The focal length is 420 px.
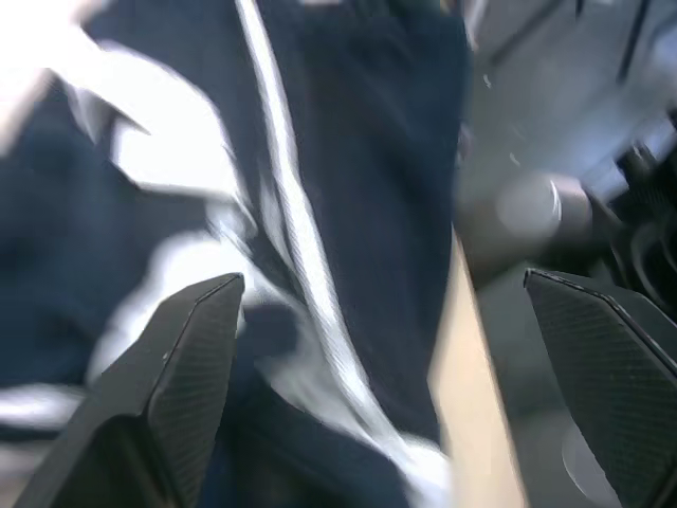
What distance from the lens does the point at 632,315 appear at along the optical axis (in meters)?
0.070

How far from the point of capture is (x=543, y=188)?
428 millimetres

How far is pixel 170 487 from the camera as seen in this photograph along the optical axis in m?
0.062

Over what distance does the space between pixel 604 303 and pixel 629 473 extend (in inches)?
1.11

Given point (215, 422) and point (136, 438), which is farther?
point (215, 422)

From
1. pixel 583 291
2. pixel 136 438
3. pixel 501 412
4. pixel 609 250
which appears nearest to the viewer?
pixel 136 438

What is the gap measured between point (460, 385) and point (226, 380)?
0.153m

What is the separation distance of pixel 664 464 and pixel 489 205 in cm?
42.7

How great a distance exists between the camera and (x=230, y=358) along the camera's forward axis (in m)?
0.092

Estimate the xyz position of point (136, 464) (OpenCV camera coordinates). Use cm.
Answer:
(-2.8, 2.9, 5.7)

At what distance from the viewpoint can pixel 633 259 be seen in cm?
39.6

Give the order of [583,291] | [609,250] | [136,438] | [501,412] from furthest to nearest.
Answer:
[609,250] > [501,412] > [583,291] > [136,438]

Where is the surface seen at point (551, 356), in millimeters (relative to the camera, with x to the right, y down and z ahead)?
(47, 22, 92)

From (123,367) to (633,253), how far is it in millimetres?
464

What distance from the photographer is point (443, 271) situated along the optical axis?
223 mm

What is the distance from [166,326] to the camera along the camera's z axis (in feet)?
0.229

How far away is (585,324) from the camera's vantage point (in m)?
0.080

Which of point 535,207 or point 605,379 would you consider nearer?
point 605,379

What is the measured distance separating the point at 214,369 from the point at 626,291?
7.9 centimetres

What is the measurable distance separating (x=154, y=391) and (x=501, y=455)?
182mm

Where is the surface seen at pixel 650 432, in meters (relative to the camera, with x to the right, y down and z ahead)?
(0.049, 0.028, 0.064)

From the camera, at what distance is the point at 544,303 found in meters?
0.096

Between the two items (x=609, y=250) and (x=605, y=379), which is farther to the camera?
(x=609, y=250)
